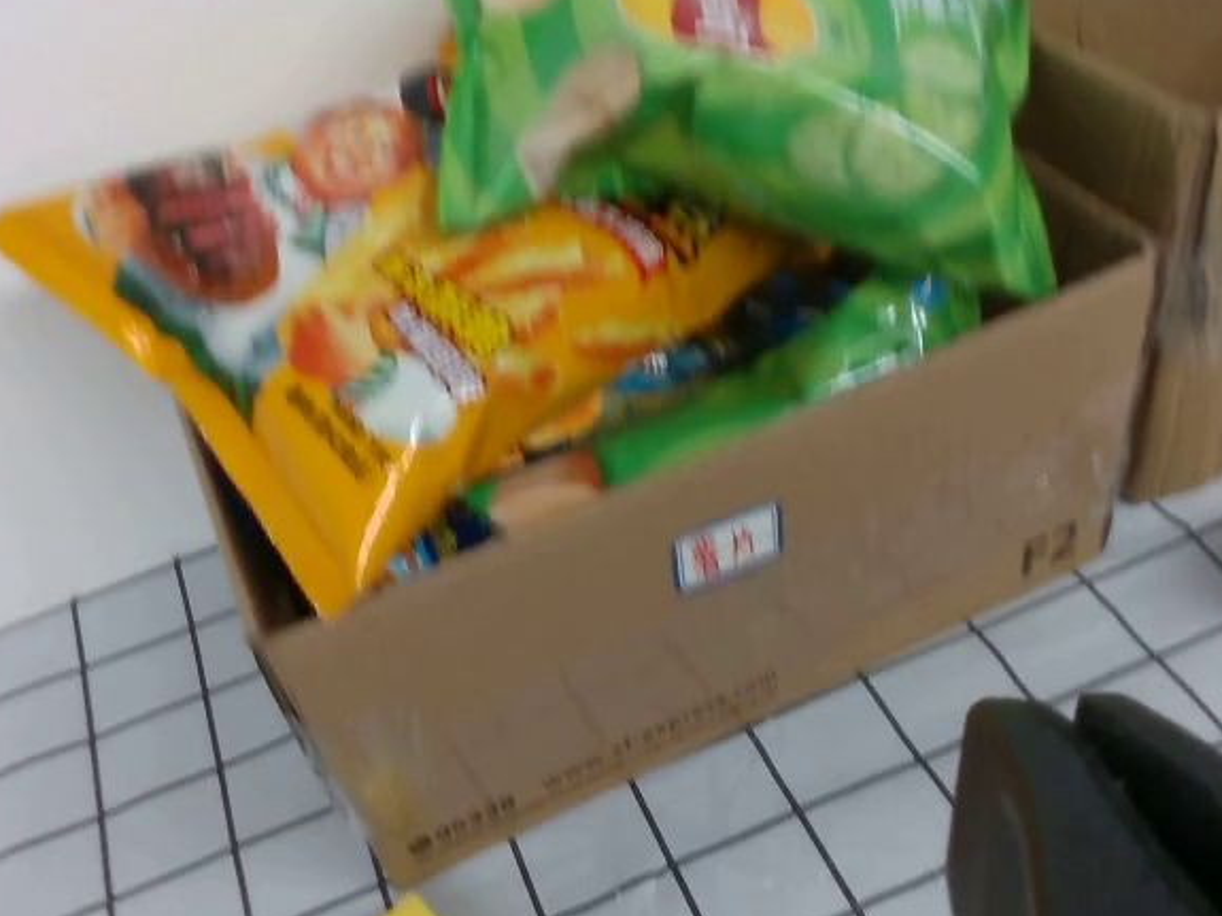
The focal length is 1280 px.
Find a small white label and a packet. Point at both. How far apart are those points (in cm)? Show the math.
Small white label: pixel (744, 540), depth ≈ 40.5 cm
Packet: pixel (836, 98), depth ≈ 38.1 cm
Gap across the image ≈ 13.4 cm
Depth gap = 40.5 - 38.1 = 2.4 cm
Distance = √(gap across the image² + depth gap²) = √(13.4² + 2.4²) = 13.6 cm
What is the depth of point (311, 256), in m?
0.400
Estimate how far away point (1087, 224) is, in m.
0.442
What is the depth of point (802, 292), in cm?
44.8
